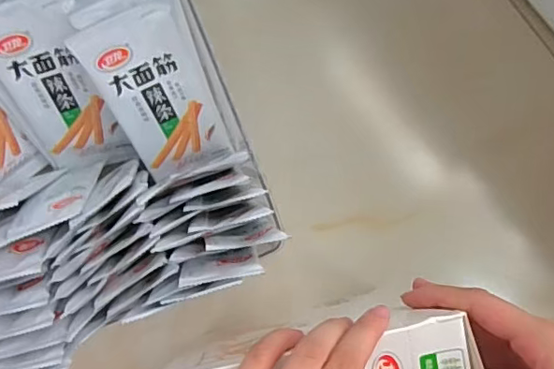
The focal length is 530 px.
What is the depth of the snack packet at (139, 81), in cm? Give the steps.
Edge pixels: (114, 16), (194, 162)
Real size ≈ 13.1 cm
Size in the image = √((194 − 114)² + (162 − 16)²) = 166 px
Depth = focal length × real size / size in the image = 530 × 13.1 / 166 = 41.8 cm
